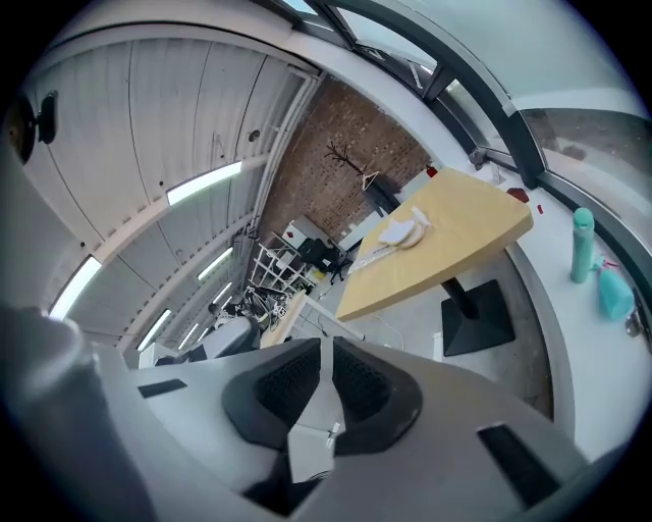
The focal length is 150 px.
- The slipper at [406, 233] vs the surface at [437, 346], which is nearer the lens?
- The slipper at [406, 233].
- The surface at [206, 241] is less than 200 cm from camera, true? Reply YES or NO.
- NO.
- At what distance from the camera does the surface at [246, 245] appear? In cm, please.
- About 499.2 cm.
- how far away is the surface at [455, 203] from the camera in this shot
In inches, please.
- About 14.3 in.
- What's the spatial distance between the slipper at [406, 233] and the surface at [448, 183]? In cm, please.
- About 32.2 cm.
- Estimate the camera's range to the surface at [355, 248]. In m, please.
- About 3.763 m.
